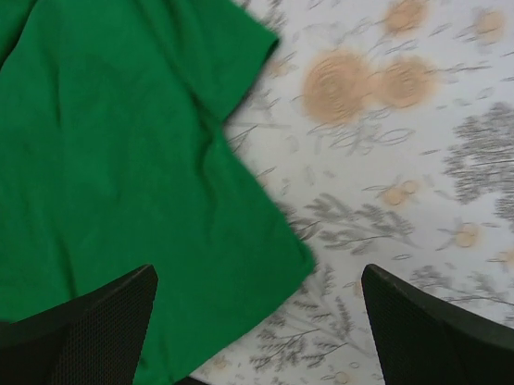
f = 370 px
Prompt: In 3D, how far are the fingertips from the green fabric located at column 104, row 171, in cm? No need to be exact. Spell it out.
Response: twenty centimetres

